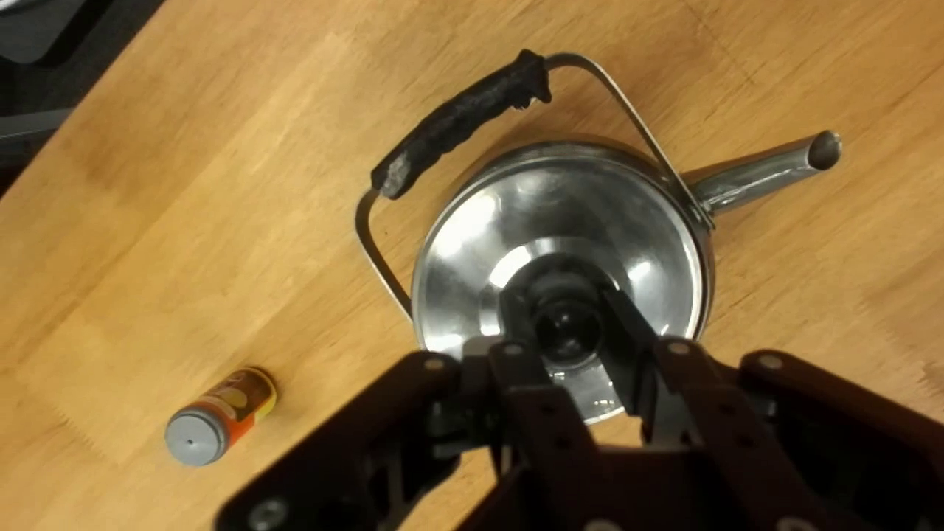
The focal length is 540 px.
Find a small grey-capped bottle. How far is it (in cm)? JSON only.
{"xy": [222, 420], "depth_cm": 24.3}
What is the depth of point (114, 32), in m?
0.28
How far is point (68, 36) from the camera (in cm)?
27.1
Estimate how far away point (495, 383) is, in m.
0.11
